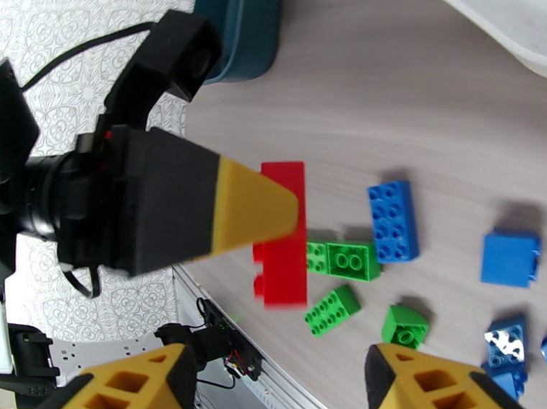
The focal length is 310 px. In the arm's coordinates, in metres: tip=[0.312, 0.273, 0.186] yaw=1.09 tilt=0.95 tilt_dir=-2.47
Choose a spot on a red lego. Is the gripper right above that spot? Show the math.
Red lego: at (280, 284)
Spot straight below the gripper: (469, 254)
Gap right in the image: about -0.035 m
Gap up in the image: about 0.012 m, ignoring height (the point only appears below the landing spot because of the viewpoint)
Image right, in the arm's axes = (cos(yaw), sin(yaw)) = (cos(1.09), sin(1.09)) = (0.462, 0.887)
Image up, in the arm's axes = (-sin(yaw), cos(yaw)) = (-0.887, 0.462)
Move = gap right * image right + gap up * image up = -0.035 * (0.462, 0.887) + 0.012 * (-0.887, 0.462) = (-0.027, -0.026) m
Goal = tip + move = (0.312, 0.273) + (-0.027, -0.026) = (0.285, 0.247) m
Distance to move = sqrt((-0.027)^2 + (-0.026)^2) = 0.037 m
Lined up (within 0.02 m)? 0.037 >= 0.02, so no
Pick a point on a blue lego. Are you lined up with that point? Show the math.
Blue lego: at (391, 199)
Spot straight below the gripper: (469, 254)
Gap right in the image: about -0.065 m
Gap up in the image: about 0.037 m
Image right, in the arm's axes = (cos(yaw), sin(yaw)) = (cos(1.09), sin(1.09)) = (0.462, 0.887)
Image up, in the arm's axes = (-sin(yaw), cos(yaw)) = (-0.887, 0.462)
Move = gap right * image right + gap up * image up = -0.065 * (0.462, 0.887) + 0.037 * (-0.887, 0.462) = (-0.063, -0.041) m
Goal = tip + move = (0.312, 0.273) + (-0.063, -0.041) = (0.249, 0.232) m
Distance to move = sqrt((-0.063)^2 + (-0.041)^2) = 0.075 m
Lined up (within 0.02 m)? 0.075 >= 0.02, so no
